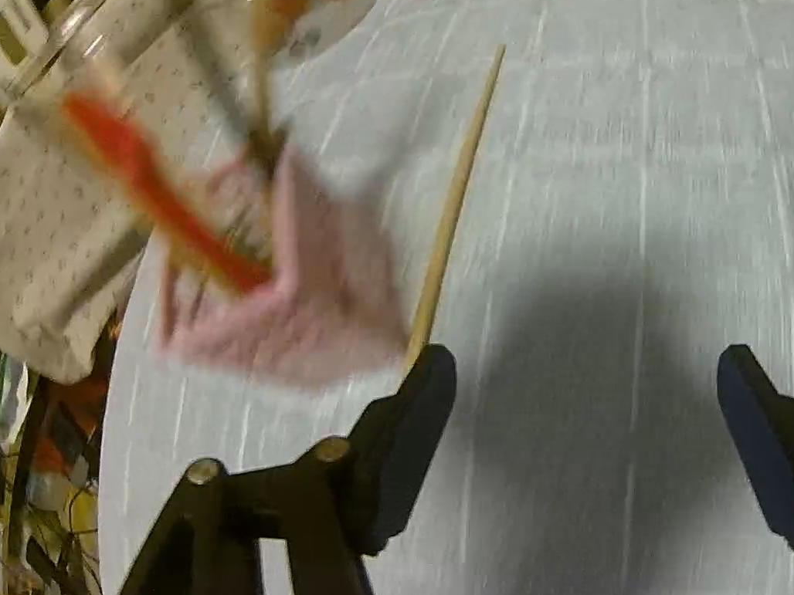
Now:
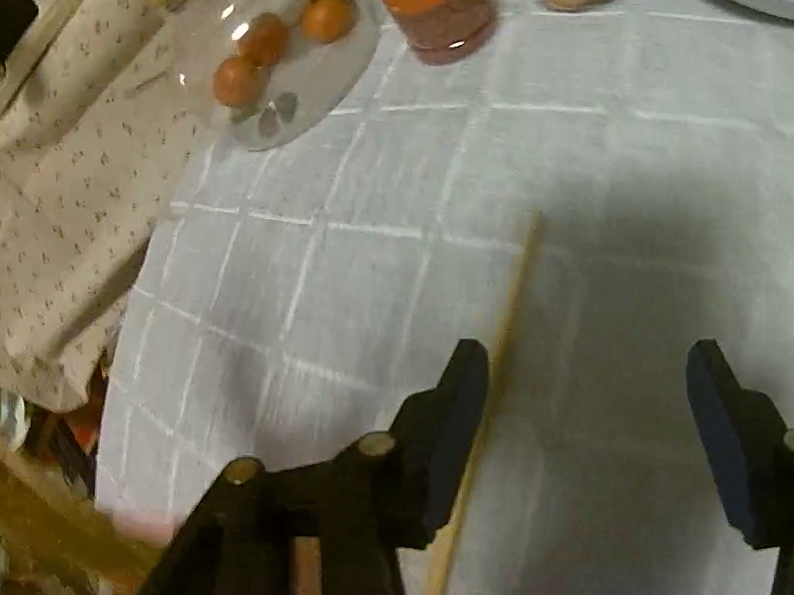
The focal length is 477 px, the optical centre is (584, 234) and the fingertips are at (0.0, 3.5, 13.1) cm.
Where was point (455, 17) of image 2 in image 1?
out of view
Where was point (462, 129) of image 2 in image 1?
[448, 20]
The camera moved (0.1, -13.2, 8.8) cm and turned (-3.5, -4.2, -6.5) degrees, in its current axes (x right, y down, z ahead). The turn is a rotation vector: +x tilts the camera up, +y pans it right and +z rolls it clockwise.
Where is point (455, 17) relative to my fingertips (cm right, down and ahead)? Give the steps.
Match in image 1: out of view, so can't triangulate
Depth by eye ≈ 22.0 cm
Right of the camera ≈ -6.6 cm
Down from the camera ≈ -11.1 cm
From the fingertips = (right, down, depth) - fingertips = (-6.6, -11.1, 22.0) - (0.0, 3.5, 13.1) = (-6.6, -14.6, 8.9) cm
Would the fingertips close on that exact spot? no
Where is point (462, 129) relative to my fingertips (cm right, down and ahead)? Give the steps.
Match in image 1: (448, 20)
Lens distortion: too large to triangulate
Depth by eye ≈ 22.2 cm
Right of the camera ≈ -5.9 cm
Down from the camera ≈ -5.1 cm
From the fingertips = (right, down, depth) - fingertips = (-5.9, -5.1, 22.2) - (0.0, 3.5, 13.1) = (-5.9, -8.6, 9.1) cm
Would the fingertips close on that exact spot? no
